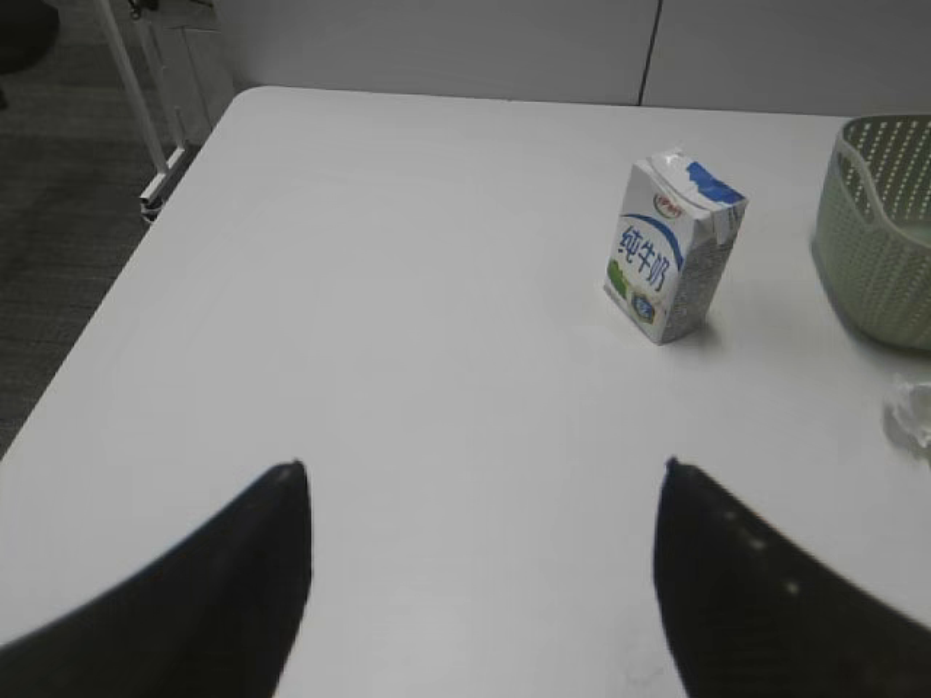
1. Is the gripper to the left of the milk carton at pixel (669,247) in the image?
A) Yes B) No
A
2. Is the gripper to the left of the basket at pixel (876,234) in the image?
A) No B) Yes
B
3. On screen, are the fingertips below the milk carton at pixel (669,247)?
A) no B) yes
B
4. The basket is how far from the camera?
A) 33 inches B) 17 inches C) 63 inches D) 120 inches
B
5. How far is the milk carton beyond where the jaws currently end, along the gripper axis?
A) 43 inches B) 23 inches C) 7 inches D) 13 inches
D
